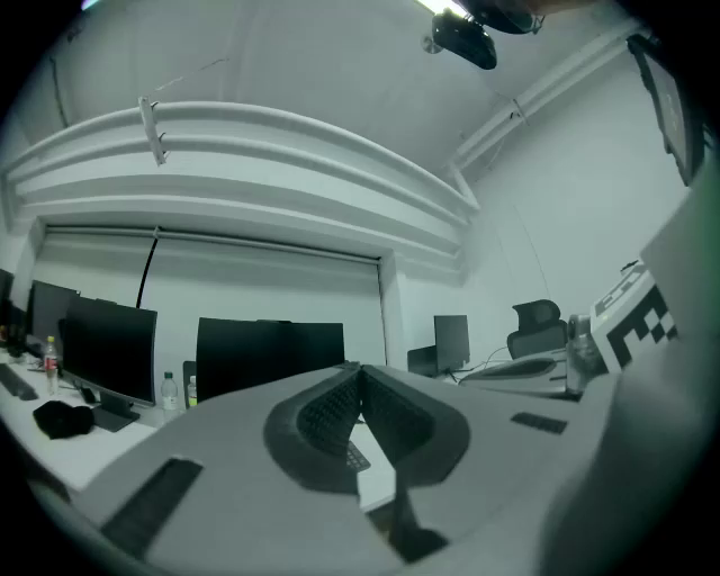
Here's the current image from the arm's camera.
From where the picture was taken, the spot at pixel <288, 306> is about 104.1 centimetres away.
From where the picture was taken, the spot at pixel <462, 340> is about 122.6 centimetres away.
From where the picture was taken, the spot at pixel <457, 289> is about 168.5 centimetres away.
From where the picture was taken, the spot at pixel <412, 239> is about 155.2 centimetres away.
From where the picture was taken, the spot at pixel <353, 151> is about 75.7 centimetres away.
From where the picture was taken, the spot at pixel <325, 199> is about 105.4 centimetres away.
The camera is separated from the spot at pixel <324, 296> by 117.8 centimetres.
